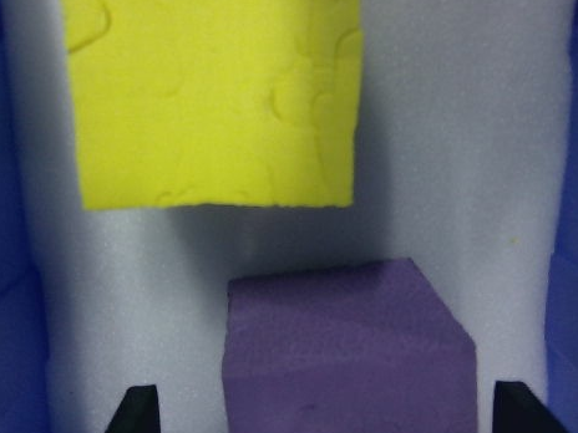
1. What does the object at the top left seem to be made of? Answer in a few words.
Soft foam
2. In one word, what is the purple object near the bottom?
Block
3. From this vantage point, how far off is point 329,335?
147 mm
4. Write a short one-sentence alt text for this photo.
A yellow block and a purple block rest on a white surface between blue sides.
